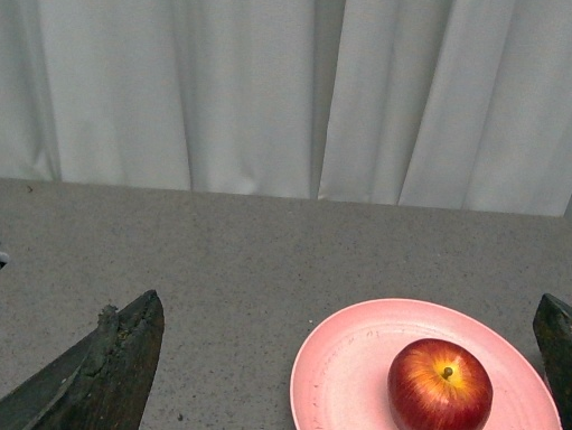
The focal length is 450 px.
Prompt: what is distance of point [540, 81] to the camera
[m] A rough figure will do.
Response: Approximately 0.58 m

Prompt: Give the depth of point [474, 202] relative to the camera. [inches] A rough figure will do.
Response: Approximately 27 in

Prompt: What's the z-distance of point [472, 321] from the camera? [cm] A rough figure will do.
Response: Approximately 45 cm

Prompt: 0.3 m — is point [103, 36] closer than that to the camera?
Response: No

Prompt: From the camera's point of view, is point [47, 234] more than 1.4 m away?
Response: No

